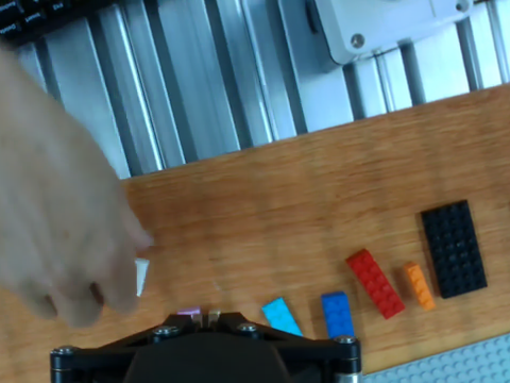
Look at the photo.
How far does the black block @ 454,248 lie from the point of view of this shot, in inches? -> 13.1
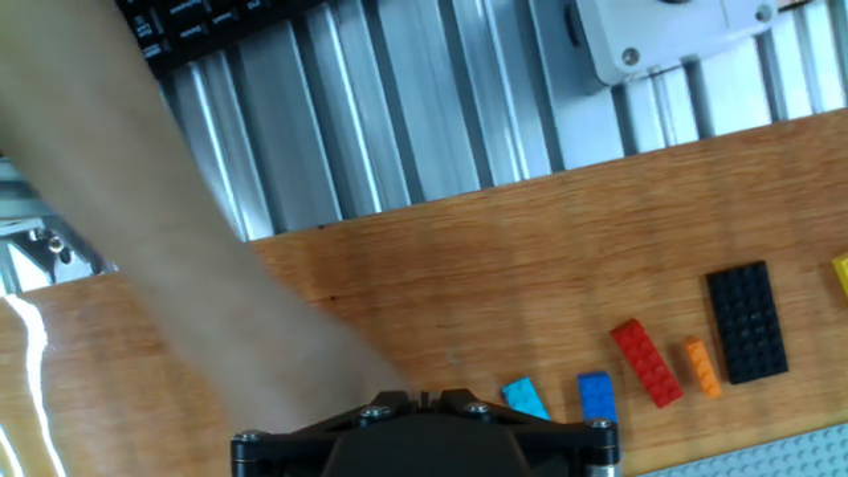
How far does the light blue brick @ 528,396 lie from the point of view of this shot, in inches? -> 13.2
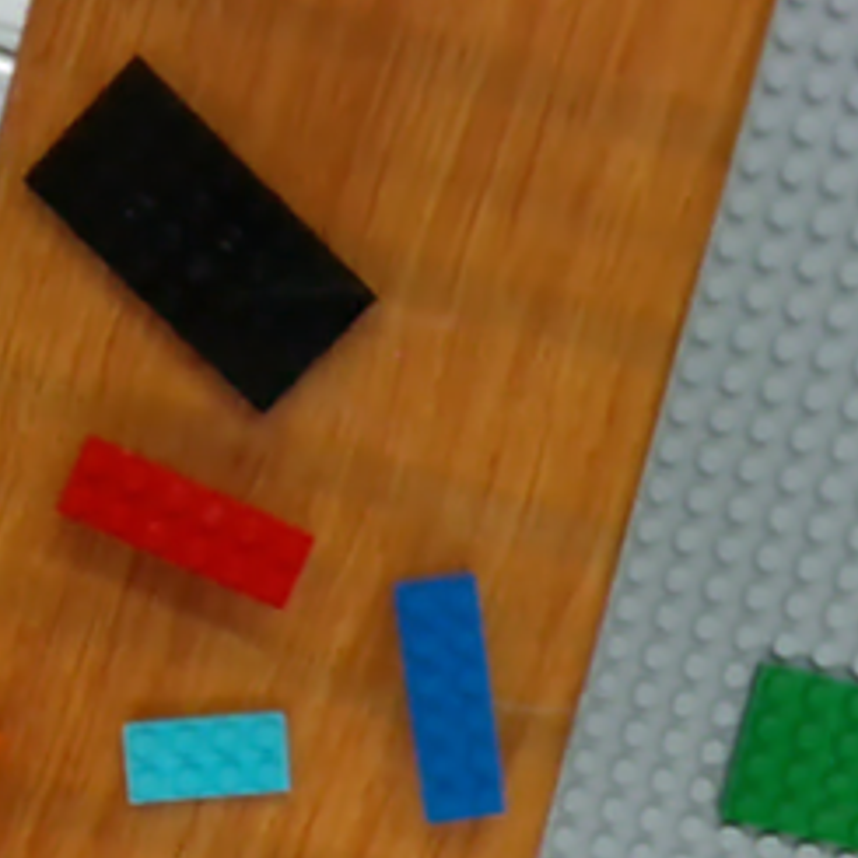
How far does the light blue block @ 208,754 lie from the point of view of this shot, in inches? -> 12.3
